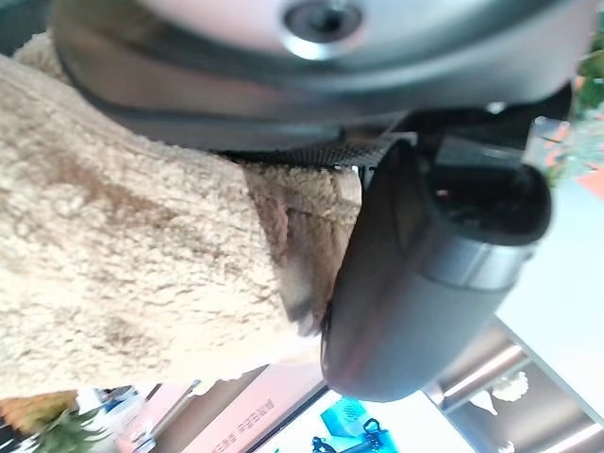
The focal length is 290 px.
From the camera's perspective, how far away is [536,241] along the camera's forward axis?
0.050 meters

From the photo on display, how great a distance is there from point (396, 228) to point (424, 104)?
25 mm

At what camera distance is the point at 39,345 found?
2.93 inches

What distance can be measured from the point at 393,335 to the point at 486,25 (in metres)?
0.063

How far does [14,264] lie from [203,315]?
51 mm

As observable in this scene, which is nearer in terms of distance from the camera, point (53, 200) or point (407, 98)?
point (407, 98)

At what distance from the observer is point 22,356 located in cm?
7.4

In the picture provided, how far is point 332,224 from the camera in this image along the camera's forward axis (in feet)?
0.268

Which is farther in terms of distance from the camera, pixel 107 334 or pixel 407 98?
pixel 107 334

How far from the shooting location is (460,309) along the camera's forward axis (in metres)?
0.059

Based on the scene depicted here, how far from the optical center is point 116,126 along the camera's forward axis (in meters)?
0.071

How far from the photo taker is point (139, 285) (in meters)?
0.070

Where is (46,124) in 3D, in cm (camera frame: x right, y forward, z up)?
(-6.7, 7.0, 2.9)

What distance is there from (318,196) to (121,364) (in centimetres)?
7.2

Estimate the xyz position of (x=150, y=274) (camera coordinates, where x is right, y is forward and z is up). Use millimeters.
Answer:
(-40, 69, -9)

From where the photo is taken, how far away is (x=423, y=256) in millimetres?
56

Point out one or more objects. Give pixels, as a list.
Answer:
- cloth (123, 255)
